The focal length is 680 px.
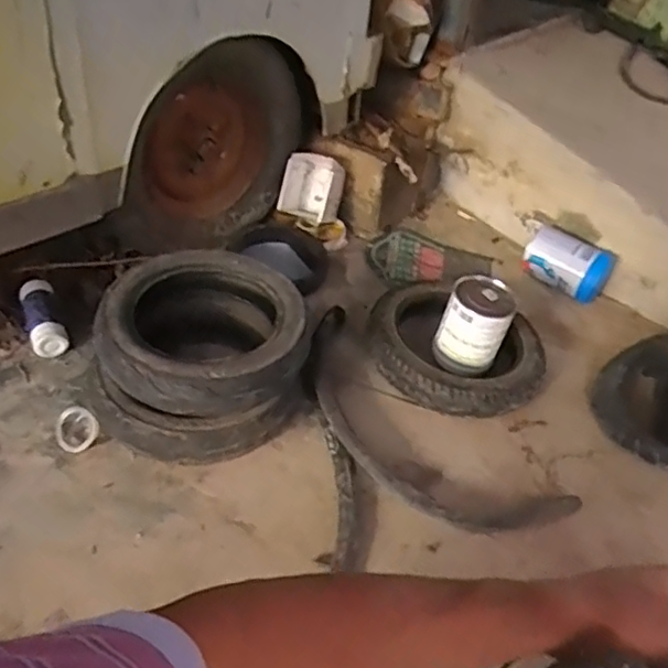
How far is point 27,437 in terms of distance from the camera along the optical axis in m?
1.186

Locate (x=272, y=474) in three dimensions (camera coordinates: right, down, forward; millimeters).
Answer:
(-102, 234, 1132)

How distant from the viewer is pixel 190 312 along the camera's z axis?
51.41 inches

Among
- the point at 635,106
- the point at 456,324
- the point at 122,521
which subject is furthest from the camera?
the point at 635,106

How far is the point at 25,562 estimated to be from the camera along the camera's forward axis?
3.331 feet

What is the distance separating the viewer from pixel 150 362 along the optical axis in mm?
1140

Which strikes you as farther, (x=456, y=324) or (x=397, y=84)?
(x=397, y=84)

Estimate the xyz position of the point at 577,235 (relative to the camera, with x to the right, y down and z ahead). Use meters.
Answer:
(0.612, -0.249, 1.717)

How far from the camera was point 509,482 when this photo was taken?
47.81 inches

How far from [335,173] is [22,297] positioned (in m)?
0.759

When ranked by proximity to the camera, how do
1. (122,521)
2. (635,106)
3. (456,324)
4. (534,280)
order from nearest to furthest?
(122,521)
(456,324)
(534,280)
(635,106)

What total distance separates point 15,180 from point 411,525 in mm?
850

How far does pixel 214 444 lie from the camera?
3.731ft

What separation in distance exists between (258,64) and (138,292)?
1.878 feet

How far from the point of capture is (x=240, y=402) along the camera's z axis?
3.670 ft

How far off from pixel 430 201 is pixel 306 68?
60.2 cm

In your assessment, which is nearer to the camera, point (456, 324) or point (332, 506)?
point (332, 506)

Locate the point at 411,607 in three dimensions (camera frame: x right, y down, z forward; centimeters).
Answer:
(4.7, 16.4, 41.1)

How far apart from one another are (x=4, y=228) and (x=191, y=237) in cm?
55.0

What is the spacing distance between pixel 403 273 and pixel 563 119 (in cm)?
74.8

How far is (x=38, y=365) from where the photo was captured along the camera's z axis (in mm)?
1296

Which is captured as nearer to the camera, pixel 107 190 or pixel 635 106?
pixel 107 190

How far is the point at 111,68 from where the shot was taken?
1116 millimetres
